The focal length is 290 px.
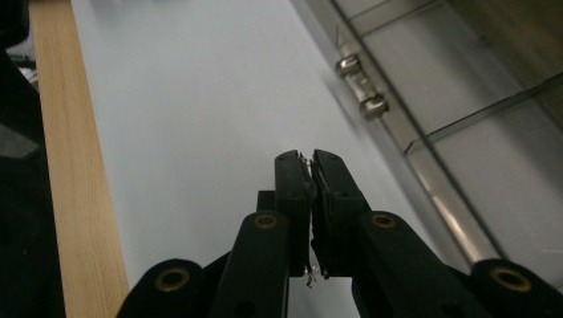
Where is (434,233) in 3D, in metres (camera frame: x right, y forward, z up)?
(0.068, 0.127, -0.033)

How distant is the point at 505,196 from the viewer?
0.13 meters

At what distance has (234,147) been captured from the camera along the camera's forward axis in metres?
0.15

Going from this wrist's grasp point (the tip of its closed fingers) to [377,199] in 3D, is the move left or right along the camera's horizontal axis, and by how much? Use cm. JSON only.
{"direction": "right", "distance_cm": 3.7}

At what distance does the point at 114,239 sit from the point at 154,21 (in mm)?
143

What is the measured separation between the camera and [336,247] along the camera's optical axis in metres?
0.07

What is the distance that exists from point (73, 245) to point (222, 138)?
0.378 ft

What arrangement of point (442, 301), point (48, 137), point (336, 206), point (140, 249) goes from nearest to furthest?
point (442, 301) → point (336, 206) → point (140, 249) → point (48, 137)

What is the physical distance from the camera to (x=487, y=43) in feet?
0.49

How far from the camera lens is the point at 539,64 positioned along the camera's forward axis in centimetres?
14.2

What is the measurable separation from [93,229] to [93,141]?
6.1cm

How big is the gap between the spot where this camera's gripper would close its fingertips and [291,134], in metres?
0.04

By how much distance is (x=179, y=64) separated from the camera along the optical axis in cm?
17.8

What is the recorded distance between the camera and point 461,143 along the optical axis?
13.6cm

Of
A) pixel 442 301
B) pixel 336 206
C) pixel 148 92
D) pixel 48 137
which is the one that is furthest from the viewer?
pixel 48 137

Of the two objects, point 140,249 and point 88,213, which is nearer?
point 140,249

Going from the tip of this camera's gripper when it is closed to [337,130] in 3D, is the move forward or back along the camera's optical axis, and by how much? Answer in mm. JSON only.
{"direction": "forward", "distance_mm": 36}

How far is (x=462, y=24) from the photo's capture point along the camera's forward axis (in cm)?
15.5

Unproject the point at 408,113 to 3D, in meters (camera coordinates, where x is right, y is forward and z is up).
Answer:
(0.052, 0.117, 0.019)

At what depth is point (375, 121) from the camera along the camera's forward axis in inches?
5.79

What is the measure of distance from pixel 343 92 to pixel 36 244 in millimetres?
246

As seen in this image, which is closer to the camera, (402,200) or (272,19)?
(402,200)

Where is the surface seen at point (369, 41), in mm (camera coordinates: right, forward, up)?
(50, 161, 65)

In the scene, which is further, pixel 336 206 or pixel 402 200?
pixel 402 200

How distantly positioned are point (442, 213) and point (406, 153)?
0.103 feet

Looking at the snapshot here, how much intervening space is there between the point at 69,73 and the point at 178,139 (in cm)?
12.8

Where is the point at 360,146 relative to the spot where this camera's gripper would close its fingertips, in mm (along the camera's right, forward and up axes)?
(31, 32, 13)
